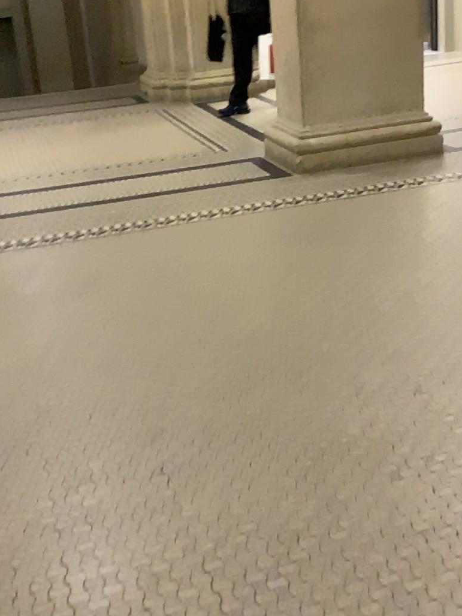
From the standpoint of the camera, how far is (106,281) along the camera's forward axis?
168 inches

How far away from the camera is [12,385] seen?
10.9 ft

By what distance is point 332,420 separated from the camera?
9.52 feet

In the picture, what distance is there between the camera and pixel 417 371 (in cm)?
316

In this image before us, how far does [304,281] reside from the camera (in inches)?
160

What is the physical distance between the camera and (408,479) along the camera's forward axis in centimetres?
255

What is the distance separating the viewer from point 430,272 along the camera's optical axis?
13.2ft

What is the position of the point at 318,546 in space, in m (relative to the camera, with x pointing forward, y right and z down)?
(2.30, 0.21, 0.57)

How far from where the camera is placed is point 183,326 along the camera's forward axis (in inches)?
146

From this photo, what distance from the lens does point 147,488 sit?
2.62m
